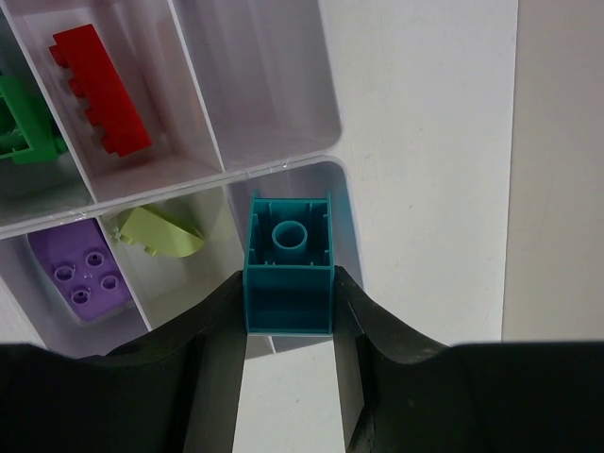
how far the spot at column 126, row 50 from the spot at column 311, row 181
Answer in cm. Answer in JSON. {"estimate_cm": 13.9}
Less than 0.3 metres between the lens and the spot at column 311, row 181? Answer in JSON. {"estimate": true}
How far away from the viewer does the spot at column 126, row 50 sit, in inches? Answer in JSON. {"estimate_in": 8.5}
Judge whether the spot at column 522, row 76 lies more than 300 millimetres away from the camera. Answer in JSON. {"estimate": true}
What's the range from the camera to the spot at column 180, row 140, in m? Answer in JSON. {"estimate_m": 0.200}
